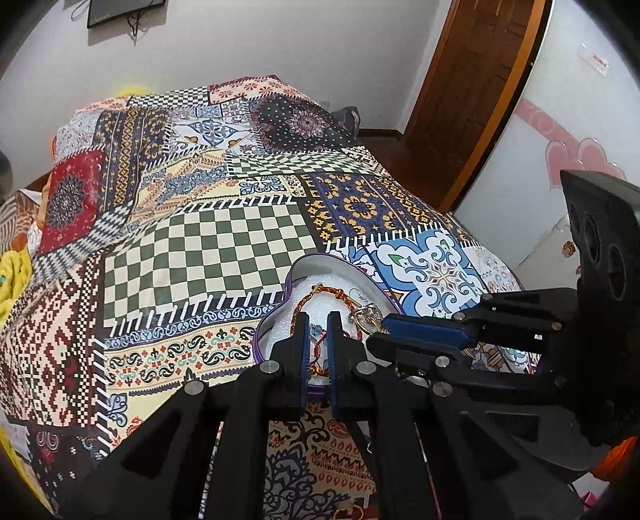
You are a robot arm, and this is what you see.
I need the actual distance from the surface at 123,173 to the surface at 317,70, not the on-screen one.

I get 139.3 cm.

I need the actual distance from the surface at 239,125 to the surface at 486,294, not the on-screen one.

I get 57.7 cm.

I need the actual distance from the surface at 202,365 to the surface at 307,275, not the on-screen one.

I get 9.6 cm.

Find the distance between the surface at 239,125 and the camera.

Roughly 49.5 cm from the viewpoint.

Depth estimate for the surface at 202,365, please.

Its depth is about 13.4 cm.

